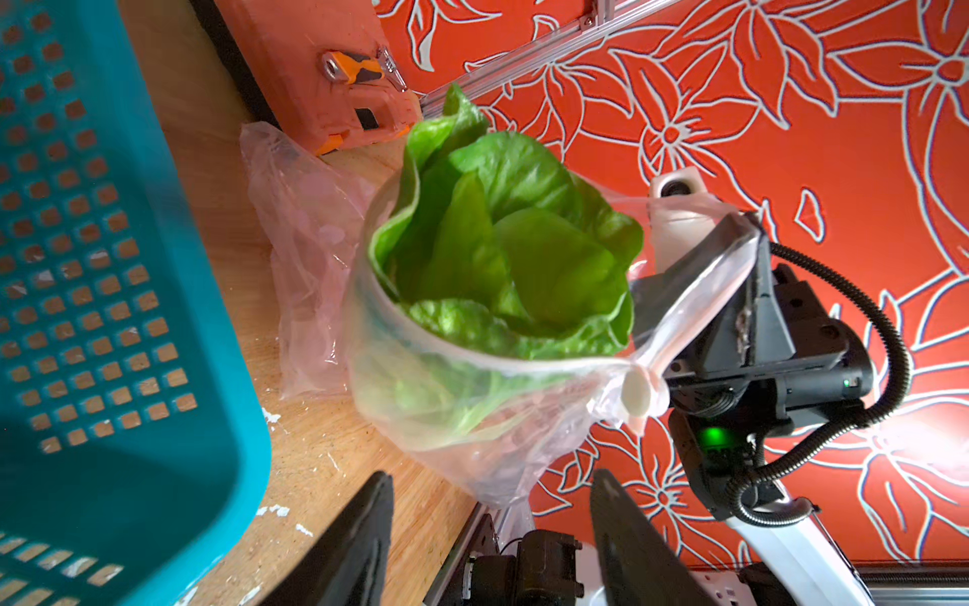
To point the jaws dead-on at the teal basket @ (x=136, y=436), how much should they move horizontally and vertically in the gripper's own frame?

It's 15.2 cm left and 2.9 cm down.

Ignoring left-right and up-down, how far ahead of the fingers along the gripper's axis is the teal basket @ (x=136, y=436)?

4.2 cm from the fingertips.

